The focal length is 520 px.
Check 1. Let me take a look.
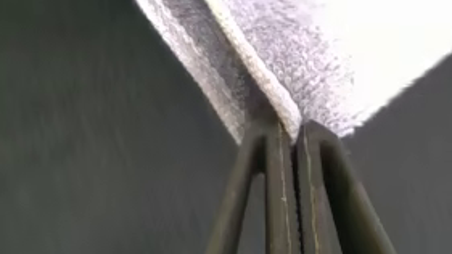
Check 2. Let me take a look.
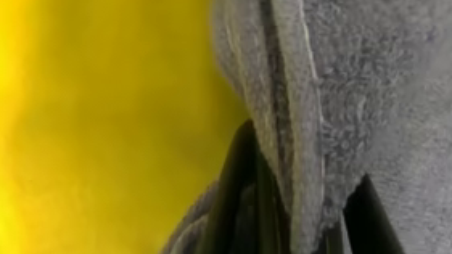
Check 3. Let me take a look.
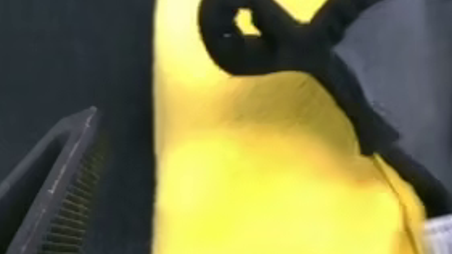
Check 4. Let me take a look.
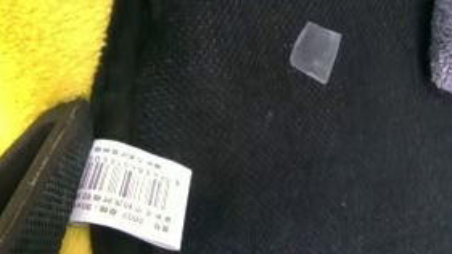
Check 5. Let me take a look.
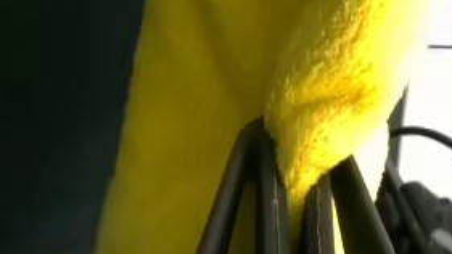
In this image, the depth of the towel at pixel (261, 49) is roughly 0.12 m.
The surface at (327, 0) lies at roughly 0.10 m from the camera.
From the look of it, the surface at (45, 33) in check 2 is 0.16 m from the camera.
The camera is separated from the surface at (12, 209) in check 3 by 0.09 m.
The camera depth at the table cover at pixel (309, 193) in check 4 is 0.16 m.
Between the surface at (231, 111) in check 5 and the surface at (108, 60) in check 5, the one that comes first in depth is the surface at (231, 111) in check 5.
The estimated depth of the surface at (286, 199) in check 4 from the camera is 0.15 m.
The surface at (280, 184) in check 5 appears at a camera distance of 0.10 m.
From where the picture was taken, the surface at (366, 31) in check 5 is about 0.10 m away.
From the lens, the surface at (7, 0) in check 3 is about 0.21 m away.
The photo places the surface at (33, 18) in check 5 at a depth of 0.22 m.
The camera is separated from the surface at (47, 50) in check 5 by 0.22 m.
